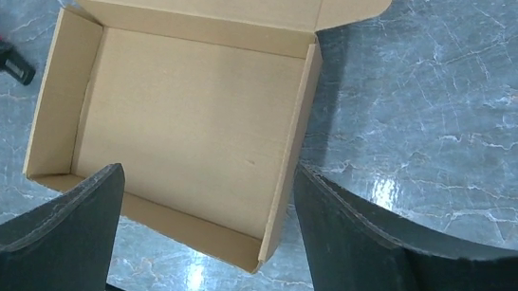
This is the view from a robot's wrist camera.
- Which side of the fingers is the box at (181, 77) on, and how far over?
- 2.9 centimeters to the left
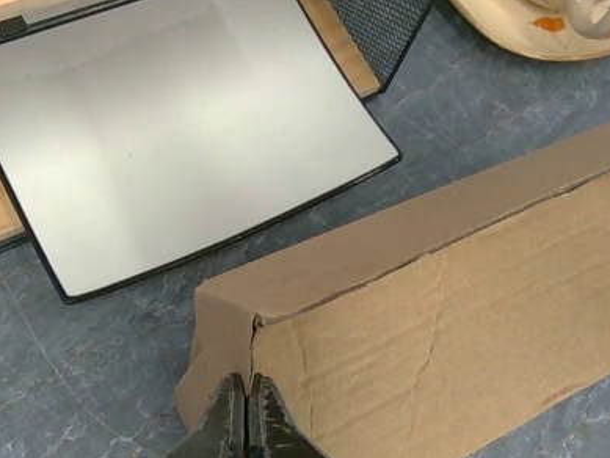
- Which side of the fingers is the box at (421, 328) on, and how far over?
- 5.0 centimeters to the right
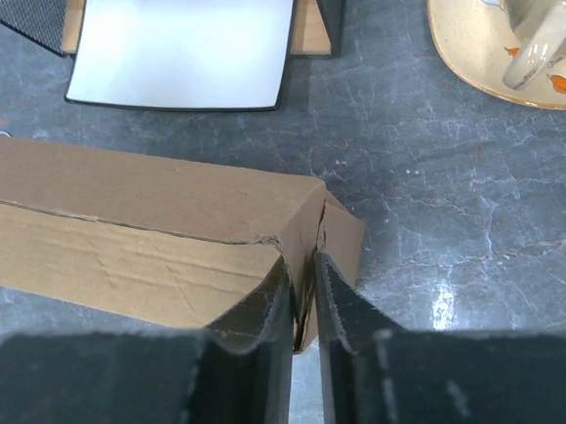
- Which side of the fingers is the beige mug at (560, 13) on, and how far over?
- 14.9 centimeters to the right
